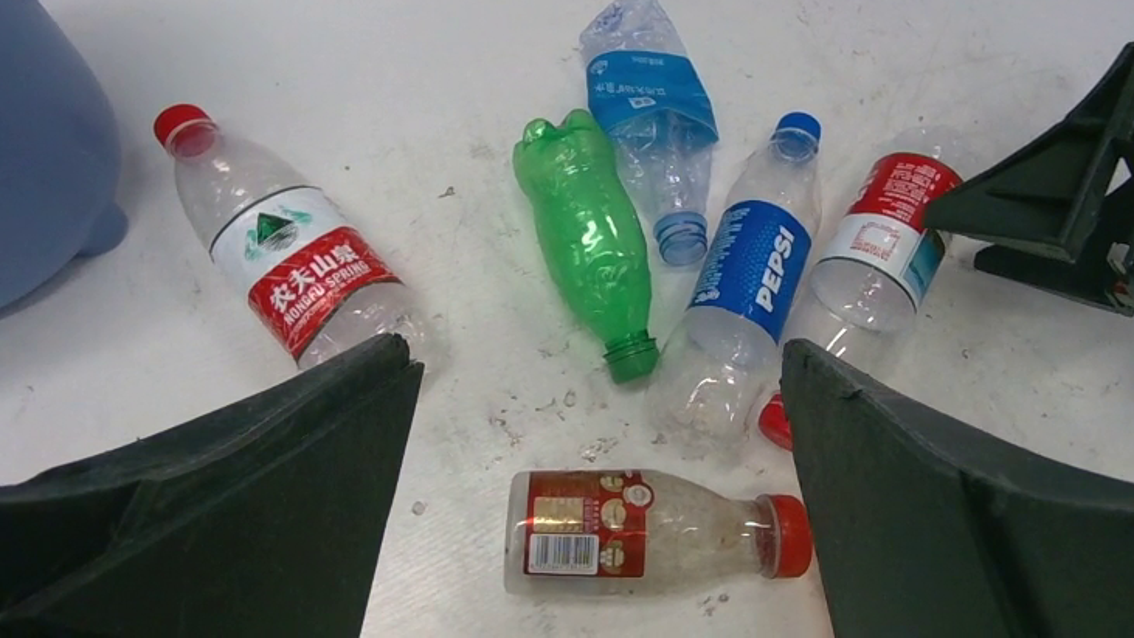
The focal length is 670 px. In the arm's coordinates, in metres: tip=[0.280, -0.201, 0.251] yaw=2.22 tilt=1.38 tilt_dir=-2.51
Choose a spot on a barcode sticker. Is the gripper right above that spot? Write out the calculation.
Barcode sticker: pixel (563, 553)
Where the gripper would land: (572, 496)
Gap right in the picture ≈ -0.003 m
Gap up in the picture ≈ -0.025 m
Picture right, in the arm's axes = (cos(yaw), sin(yaw)) = (cos(2.22), sin(2.22)) = (-0.605, 0.797)
Picture up, in the arm's axes = (-sin(yaw), cos(yaw)) = (-0.797, -0.605)
Move = gap right · picture right + gap up · picture up = -0.003 · (-0.605, 0.797) + (-0.025) · (-0.797, -0.605) = (0.022, 0.013) m
New position = tip + move = (0.280, -0.201) + (0.022, 0.013) = (0.302, -0.188) m
Length of the move = √(0.022² + 0.013²) = 0.026 m
Lined up (within 0.02 m)? 0.026 ≥ 0.02, so no
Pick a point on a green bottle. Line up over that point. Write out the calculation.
Green bottle: pixel (563, 160)
Where the gripper would land: (572, 496)
Gap right in the picture ≈ -0.012 m
Gap up in the picture ≈ 0.184 m
Picture right, in the arm's axes = (cos(yaw), sin(yaw)) = (cos(2.22), sin(2.22)) = (-0.605, 0.797)
Picture up, in the arm's axes = (-sin(yaw), cos(yaw)) = (-0.797, -0.605)
Move = gap right · picture right + gap up · picture up = -0.012 · (-0.605, 0.797) + 0.184 · (-0.797, -0.605) = (-0.139, -0.121) m
New position = tip + move = (0.280, -0.201) + (-0.139, -0.121) = (0.141, -0.322) m
Length of the move = √((-0.139)² + (-0.121)²) = 0.184 m
Lined up before moving (within 0.02 m)? 0.184 ≥ 0.02, so no
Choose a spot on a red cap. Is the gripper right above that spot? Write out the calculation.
Red cap: pixel (787, 540)
Where the gripper would land: (572, 496)
Gap right in the picture ≈ 0.105 m
Gap up in the picture ≈ -0.017 m
Picture right, in the arm's axes = (cos(yaw), sin(yaw)) = (cos(2.22), sin(2.22)) = (-0.605, 0.797)
Picture up, in the arm's axes = (-sin(yaw), cos(yaw)) = (-0.797, -0.605)
Move = gap right · picture right + gap up · picture up = 0.105 · (-0.605, 0.797) + (-0.017) · (-0.797, -0.605) = (-0.050, 0.094) m
New position = tip + move = (0.280, -0.201) + (-0.050, 0.094) = (0.230, -0.107) m
Length of the move = √((-0.050)² + 0.094²) = 0.106 m
Lined up (within 0.02 m)? 0.106 ≥ 0.02, so no
